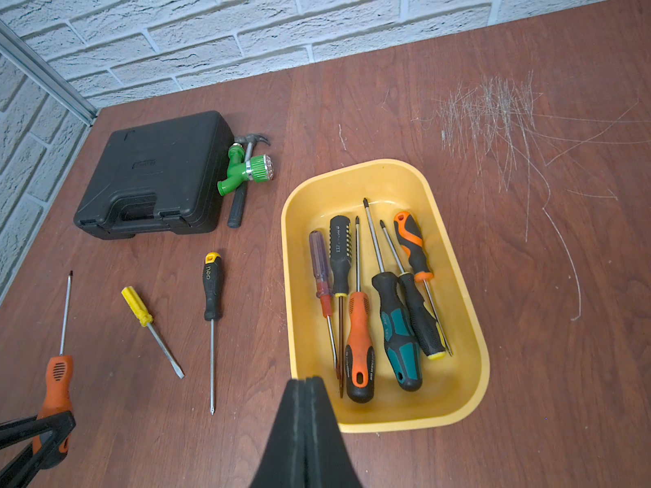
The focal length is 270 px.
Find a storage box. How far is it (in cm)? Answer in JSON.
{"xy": [388, 181], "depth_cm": 33.1}
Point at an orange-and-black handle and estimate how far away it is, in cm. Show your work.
Position in the image: (407, 231)
Edge pixels: (401, 212), (424, 281)
Apparent span = √((424 − 401)² + (281 − 212)²) = 73 px
Actual span ≈ 8.1 cm
Depth = focal length × actual span / apparent span = 270 × 8.1 / 73 = 30.0 cm
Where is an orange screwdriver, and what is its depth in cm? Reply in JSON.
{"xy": [57, 404], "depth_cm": 25.1}
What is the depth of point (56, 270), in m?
0.49
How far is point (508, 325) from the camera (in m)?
0.28
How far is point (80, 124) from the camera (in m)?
0.73
